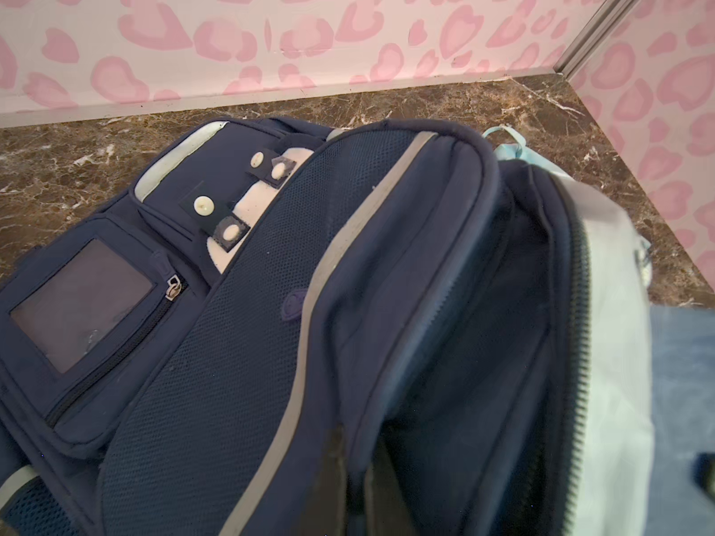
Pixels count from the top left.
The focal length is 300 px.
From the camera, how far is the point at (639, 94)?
0.549 metres.
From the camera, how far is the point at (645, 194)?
0.522 metres.
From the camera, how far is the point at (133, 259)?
0.236 metres.
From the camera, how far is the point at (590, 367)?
0.070 metres.
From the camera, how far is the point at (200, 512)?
0.135 metres.
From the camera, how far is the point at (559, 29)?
0.552 metres.
